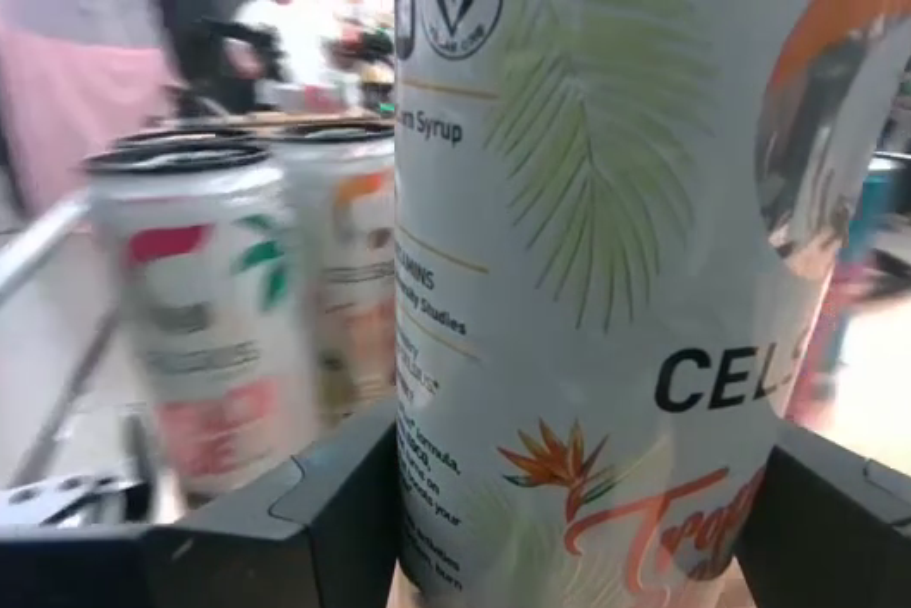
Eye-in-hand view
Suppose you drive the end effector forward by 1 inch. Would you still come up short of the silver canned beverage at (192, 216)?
yes

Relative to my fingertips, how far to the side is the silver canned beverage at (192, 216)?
left 9.9 centimeters

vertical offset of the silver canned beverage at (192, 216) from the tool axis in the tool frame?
up 2.8 centimeters

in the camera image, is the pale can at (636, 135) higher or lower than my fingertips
higher

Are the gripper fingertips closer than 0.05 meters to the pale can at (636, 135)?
no

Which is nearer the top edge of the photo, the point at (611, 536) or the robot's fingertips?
the robot's fingertips

